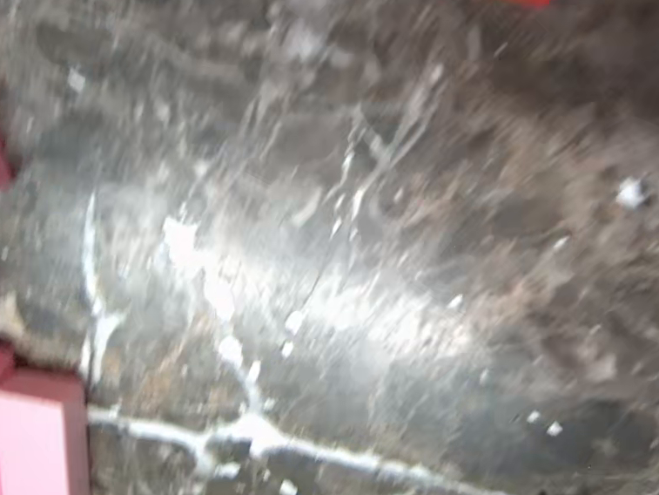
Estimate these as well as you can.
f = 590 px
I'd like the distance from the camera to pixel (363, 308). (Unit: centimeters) 20.3 cm
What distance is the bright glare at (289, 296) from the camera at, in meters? 0.207 m
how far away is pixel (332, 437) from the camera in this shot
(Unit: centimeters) 22.2 cm
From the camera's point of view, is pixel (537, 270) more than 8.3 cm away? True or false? true
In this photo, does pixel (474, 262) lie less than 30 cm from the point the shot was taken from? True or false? true
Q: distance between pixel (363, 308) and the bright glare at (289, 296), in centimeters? 2.6 cm
